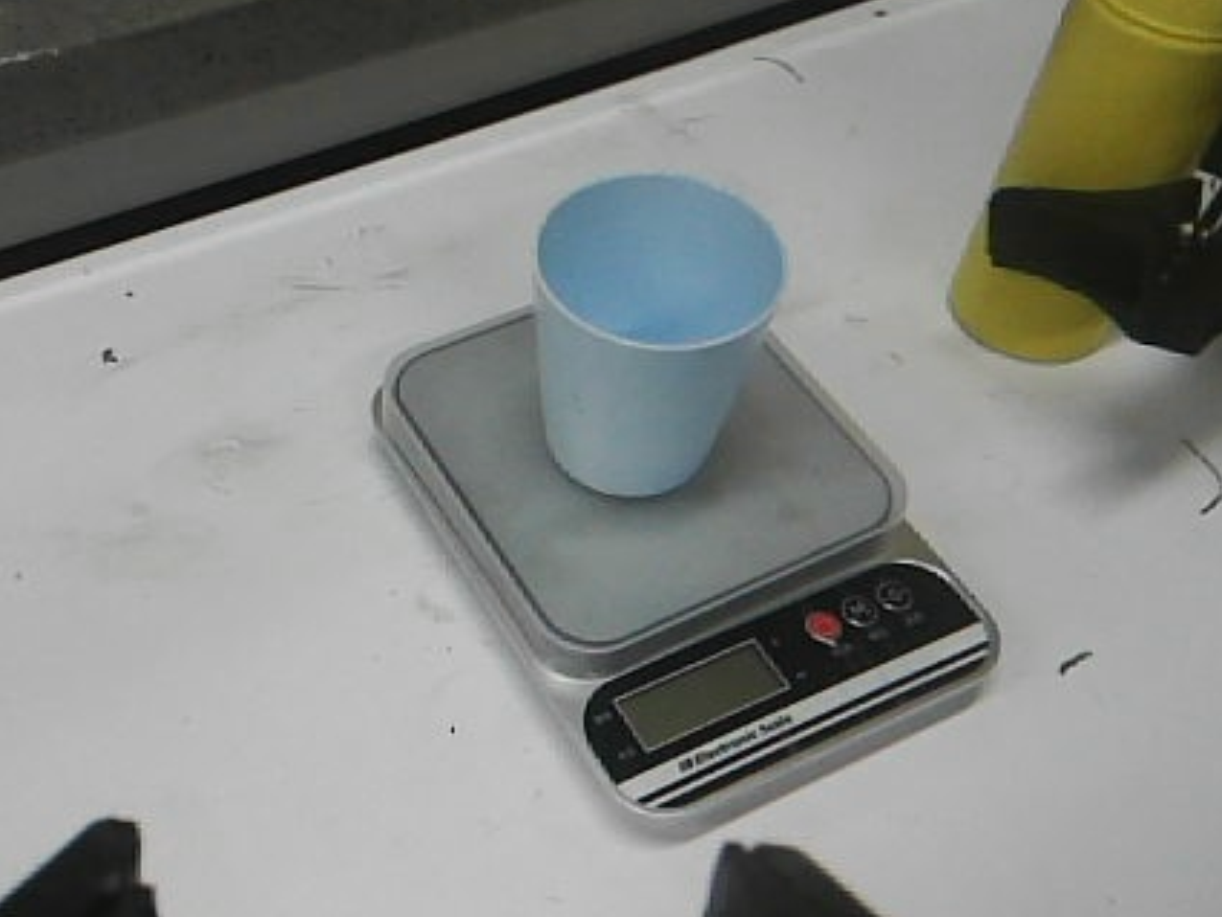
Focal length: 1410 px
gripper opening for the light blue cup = 66 mm
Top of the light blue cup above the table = 120 mm
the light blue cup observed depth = 465 mm
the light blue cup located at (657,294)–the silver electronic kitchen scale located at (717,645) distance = 117 mm
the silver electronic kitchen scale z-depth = 454 mm
